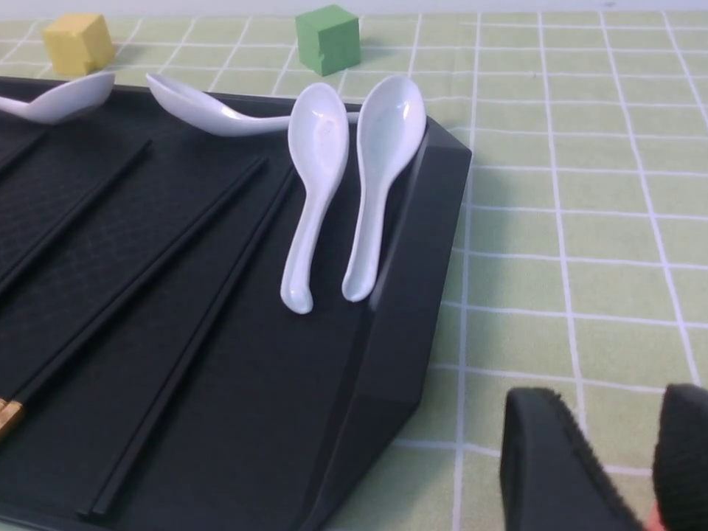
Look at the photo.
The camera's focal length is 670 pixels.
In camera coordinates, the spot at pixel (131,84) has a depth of 54cm.
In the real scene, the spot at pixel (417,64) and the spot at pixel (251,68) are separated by 13cm, point to point.
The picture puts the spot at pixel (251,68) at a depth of 54cm.
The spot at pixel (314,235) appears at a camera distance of 34cm.
